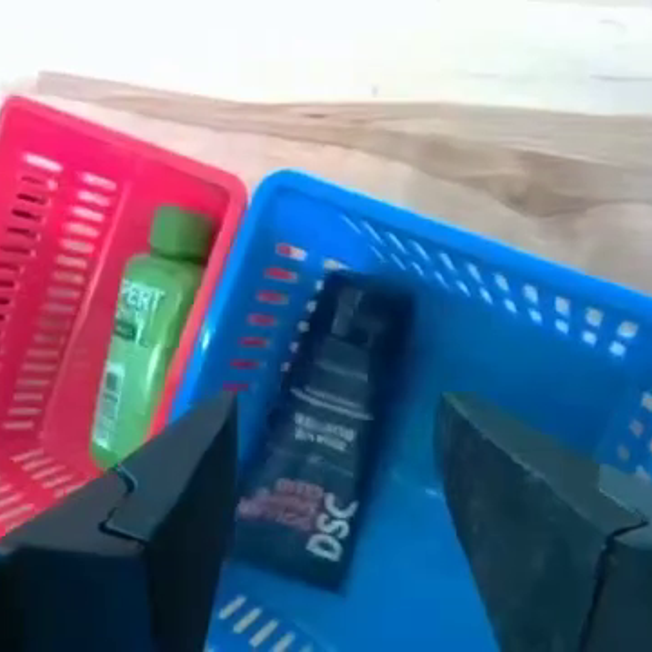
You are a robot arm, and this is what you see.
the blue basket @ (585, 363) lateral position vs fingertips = 7.2cm to the right
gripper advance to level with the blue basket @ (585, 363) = 5.5cm
